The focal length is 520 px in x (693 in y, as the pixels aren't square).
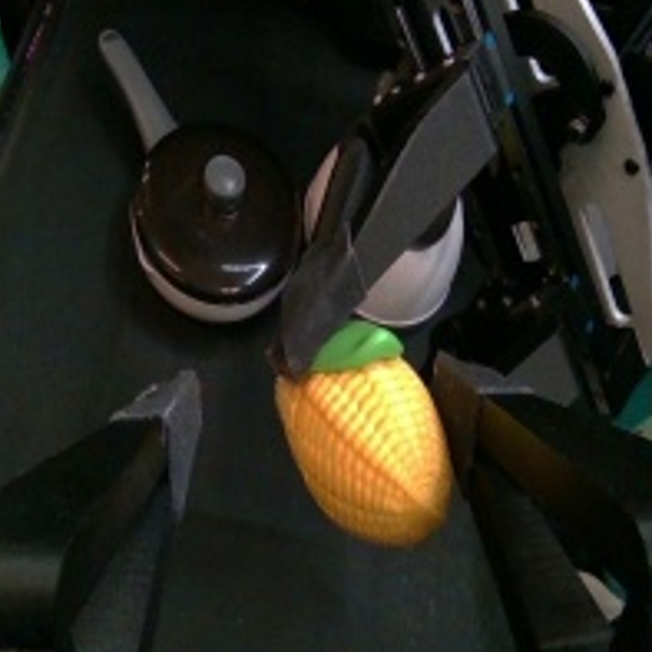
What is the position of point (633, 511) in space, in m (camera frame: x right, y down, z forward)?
(0.044, 0.020, 0.077)

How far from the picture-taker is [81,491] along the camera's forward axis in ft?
0.277

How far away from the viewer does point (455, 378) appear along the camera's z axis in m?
0.133

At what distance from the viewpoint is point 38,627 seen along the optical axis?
0.067m

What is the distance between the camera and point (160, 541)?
0.114 metres

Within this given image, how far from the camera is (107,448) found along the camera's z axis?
0.098 metres

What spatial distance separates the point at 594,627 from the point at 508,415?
0.116 ft

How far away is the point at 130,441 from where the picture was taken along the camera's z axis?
10.0 centimetres

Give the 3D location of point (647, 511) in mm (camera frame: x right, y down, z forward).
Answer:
(46, 20, 77)

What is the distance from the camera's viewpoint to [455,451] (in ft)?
0.447

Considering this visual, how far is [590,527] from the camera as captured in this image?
0.085m

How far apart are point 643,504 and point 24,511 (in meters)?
0.094

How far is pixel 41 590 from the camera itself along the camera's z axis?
0.222 feet

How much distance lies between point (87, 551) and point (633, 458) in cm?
9.0

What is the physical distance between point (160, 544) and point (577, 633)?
8.8 cm

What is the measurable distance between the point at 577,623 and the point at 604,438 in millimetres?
31

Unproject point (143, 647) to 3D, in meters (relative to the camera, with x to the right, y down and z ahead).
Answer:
(-0.037, 0.049, 0.102)
